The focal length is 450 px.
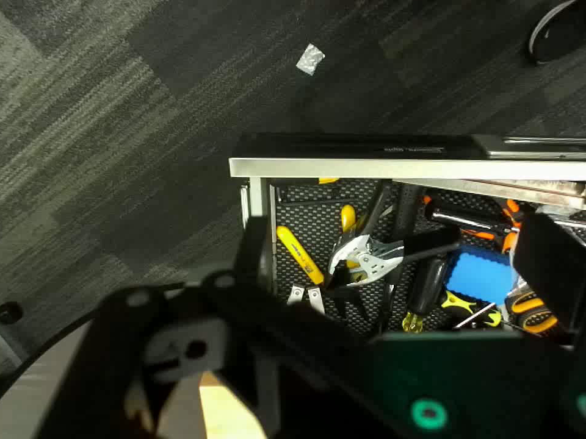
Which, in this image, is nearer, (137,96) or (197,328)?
(197,328)

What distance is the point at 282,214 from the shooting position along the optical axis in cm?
50.2

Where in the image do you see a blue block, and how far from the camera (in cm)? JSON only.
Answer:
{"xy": [480, 277], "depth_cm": 50.3}

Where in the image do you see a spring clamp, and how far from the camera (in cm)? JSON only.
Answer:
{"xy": [367, 260], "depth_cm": 50.5}

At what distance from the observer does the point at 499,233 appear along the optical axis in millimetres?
491

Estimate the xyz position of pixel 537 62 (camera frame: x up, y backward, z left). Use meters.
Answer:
(0.419, -1.150, -0.650)

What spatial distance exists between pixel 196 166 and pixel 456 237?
1015mm

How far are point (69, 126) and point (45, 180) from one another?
203 mm

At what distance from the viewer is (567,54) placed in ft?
3.714

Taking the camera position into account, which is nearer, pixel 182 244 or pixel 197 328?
pixel 197 328

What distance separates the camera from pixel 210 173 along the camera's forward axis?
1377 millimetres

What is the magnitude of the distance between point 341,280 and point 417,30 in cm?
89.0

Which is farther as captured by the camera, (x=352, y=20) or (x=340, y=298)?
(x=352, y=20)

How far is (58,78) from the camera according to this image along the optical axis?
51.45 inches

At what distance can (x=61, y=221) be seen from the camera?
1.494m

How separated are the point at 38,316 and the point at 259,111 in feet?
3.589

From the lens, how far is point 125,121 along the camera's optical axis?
1338 millimetres

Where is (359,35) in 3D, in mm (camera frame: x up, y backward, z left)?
(487, -1175, -177)

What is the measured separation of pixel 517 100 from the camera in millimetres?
1192
